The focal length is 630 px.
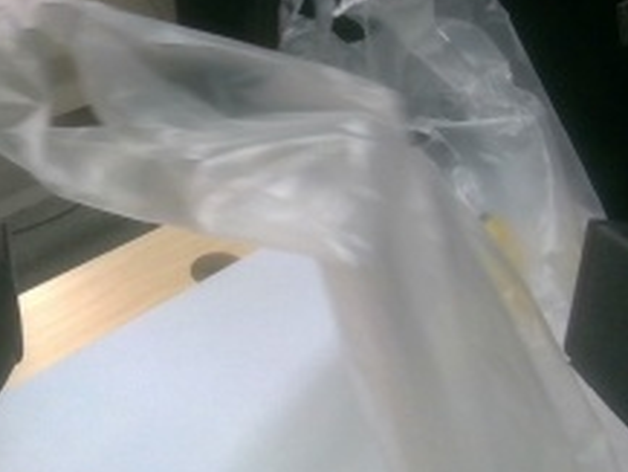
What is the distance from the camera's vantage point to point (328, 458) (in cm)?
38.3

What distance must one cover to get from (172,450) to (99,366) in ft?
0.273

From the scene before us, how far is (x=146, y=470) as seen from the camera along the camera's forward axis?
14.18 inches

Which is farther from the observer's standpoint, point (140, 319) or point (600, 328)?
point (140, 319)

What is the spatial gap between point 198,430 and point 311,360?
0.093m

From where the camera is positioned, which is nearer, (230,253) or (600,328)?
(600,328)

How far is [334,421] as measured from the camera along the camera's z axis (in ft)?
1.325

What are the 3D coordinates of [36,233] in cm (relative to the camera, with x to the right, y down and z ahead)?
(-75.2, -0.7, 161.9)

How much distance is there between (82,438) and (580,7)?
83.3 cm

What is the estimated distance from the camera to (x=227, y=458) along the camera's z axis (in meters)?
0.373

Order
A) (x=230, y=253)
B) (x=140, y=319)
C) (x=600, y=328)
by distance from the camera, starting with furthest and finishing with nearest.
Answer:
(x=230, y=253) → (x=140, y=319) → (x=600, y=328)

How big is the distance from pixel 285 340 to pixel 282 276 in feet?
0.226

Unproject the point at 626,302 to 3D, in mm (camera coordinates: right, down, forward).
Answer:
(41, 9, 90)

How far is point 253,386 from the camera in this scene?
41.4cm

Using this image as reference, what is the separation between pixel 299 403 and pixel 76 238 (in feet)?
4.519

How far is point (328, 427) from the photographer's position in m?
0.399

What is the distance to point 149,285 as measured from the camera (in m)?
0.519

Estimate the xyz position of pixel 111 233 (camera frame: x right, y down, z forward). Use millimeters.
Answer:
(-558, -7, 1672)

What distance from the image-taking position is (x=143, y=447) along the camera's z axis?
0.372 metres

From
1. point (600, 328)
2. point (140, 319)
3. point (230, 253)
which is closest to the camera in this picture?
point (600, 328)

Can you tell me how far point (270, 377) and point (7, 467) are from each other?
6.68 inches

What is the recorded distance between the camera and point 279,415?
0.399 metres
